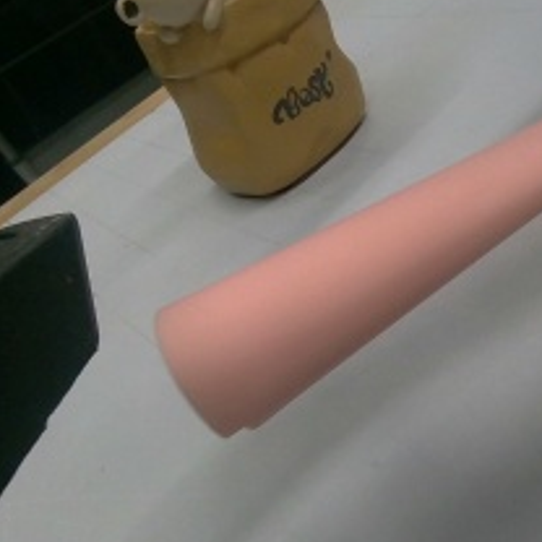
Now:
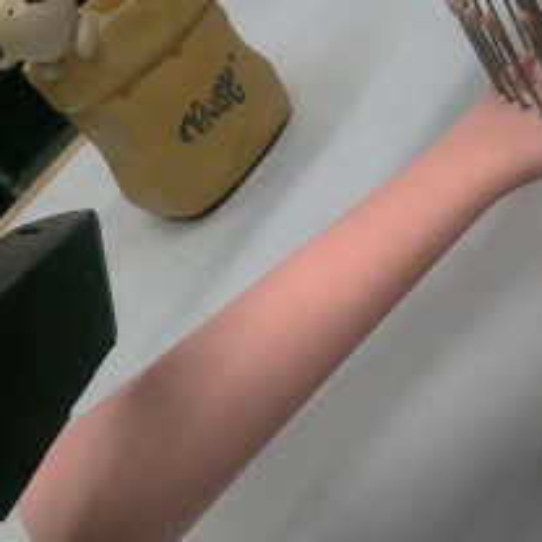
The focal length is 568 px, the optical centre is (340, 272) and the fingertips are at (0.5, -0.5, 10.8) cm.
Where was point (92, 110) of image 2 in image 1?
[198, 79]
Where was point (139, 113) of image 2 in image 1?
[241, 88]
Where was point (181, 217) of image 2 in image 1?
[249, 195]
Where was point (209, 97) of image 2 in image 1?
[304, 87]
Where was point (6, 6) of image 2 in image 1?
out of view
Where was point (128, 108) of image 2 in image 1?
[233, 82]
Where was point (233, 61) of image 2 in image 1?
[329, 58]
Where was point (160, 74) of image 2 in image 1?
[267, 56]
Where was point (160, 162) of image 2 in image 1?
[248, 138]
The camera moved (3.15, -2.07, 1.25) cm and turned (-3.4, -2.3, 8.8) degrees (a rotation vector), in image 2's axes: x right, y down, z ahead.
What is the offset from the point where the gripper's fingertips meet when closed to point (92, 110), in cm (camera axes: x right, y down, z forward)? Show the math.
In image 1: (198, 79)
Lens distortion: small
Without the rotation = (198, 79) rotated by (3.4, 2.3, -8.8) degrees = (189, 66)
Parallax in x = 189 − 92 = 97 px
Pixels from centre = 189 − 340 = -151 px
Depth = (focal length × move right − pixels from centre × move ahead) ÷ parallax = (568 × 3.15 − (-151) × 1.25) ÷ 97 = (1789.2 − (-188.75)) ÷ 97 = 1977.95 ÷ 97 = 20.4 cm
Right of the camera = (x − centre x) × depth ÷ focal length = (92 − 340) × 20.4 ÷ 568 = -8.9 cm
Down from the camera = (y − centre y) × depth ÷ focal length = (110 − 272) × 20.4 ÷ 568 = -5.8 cm
From the fingertips = (right, down, depth) − fingertips = (-8.9, -5.8, 20.4) − (0.5, -0.5, 10.8) = (-9.4, -5.3, 9.6) cm
Between the fingers? no
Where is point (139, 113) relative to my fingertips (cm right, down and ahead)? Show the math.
In image 1: (241, 88)
Lens distortion: small
Without the rotation = (241, 88) rotated by (3.4, 2.3, -8.8) degrees = (233, 68)
Parallax in x = 233 − 139 = 94 px
Pixels from centre = 233 − 340 = -107 px
Depth = (focal length × move right − pixels from centre × move ahead) ÷ parallax = (568 × 3.15 − (-107) × 1.25) ÷ 94 = (1789.2 − (-133.75)) ÷ 94 = 1922.95 ÷ 94 = 20.5 cm
Right of the camera = (x − centre x) × depth ÷ focal length = (139 − 340) × 20.5 ÷ 568 = -7.3 cm
Down from the camera = (y − centre y) × depth ÷ focal length = (113 − 272) × 20.5 ÷ 568 = -5.7 cm
From the fingertips = (right, down, depth) − fingertips = (-7.3, -5.7, 20.5) − (0.5, -0.5, 10.8) = (-7.8, -5.2, 9.7) cm
Between the fingers? no
